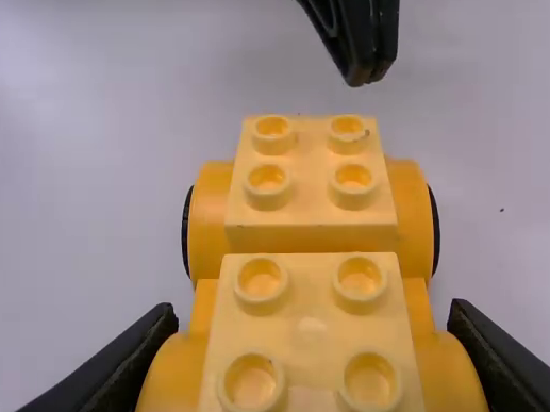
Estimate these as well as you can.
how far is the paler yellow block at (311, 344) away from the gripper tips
The fingertips are 2.9 centimetres from the paler yellow block at (311, 344).
